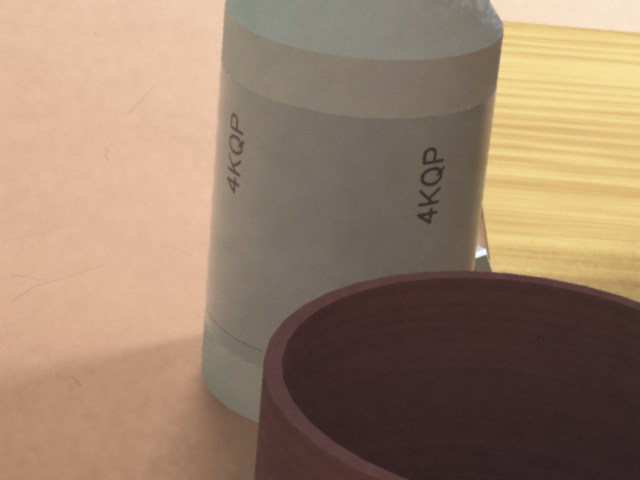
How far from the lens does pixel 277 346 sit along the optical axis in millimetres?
331

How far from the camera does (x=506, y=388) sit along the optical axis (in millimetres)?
373

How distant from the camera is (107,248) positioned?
1.805ft

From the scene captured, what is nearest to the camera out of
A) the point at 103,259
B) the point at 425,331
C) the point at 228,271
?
the point at 425,331

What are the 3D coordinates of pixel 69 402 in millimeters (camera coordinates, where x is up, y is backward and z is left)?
(-39, -468, 60)

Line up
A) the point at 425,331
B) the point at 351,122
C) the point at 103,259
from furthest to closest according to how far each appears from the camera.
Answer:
the point at 103,259 → the point at 351,122 → the point at 425,331

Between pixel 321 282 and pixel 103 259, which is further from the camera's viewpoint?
pixel 103 259

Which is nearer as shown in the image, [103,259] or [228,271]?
[228,271]

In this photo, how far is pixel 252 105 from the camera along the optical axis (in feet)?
1.44

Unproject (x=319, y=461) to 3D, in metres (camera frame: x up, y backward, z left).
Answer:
(-0.034, -0.303, 0.000)

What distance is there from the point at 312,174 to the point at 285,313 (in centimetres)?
3.6

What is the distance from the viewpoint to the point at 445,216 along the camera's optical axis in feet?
1.47

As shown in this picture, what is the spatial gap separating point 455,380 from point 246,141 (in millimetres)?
97

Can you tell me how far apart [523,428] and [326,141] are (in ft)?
0.29

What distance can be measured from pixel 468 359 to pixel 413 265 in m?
0.08

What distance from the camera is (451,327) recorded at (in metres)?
0.37

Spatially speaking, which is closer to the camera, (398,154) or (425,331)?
(425,331)

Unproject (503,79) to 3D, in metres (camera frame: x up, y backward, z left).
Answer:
(0.058, -0.706, -0.067)

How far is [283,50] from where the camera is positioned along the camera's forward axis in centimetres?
42.9

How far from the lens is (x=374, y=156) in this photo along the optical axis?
1.423 ft

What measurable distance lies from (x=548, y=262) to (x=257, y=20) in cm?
16.0

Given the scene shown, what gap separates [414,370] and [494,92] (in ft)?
0.34

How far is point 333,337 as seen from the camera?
353mm
